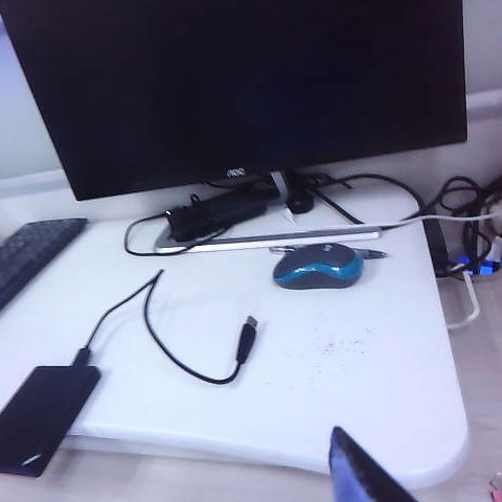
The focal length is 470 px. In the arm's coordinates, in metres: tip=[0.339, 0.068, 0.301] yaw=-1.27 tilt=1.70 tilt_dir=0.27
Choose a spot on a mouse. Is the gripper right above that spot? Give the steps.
Mouse: pixel (317, 268)
Spot straight below the gripper: below the image
Gap right in the image ≈ 0.091 m
Gap up in the image ≈ 0.381 m
Image right, in the arm's axes = (cos(yaw), sin(yaw)) = (cos(-1.27), sin(-1.27)) = (0.296, -0.955)
Image up, in the arm's axes = (-sin(yaw), cos(yaw)) = (0.955, 0.296)
Move = gap right × image right + gap up × image up = 0.091 × (0.296, -0.955) + 0.381 × (0.955, 0.296) = (0.391, 0.026) m
Target = tip + move = (0.339, 0.068) + (0.391, 0.026) = (0.730, 0.094) m
Length of the move = √(0.391² + 0.026²) = 0.392 m
Lined up (within 0.02 m)? 0.392 ≥ 0.02, so no
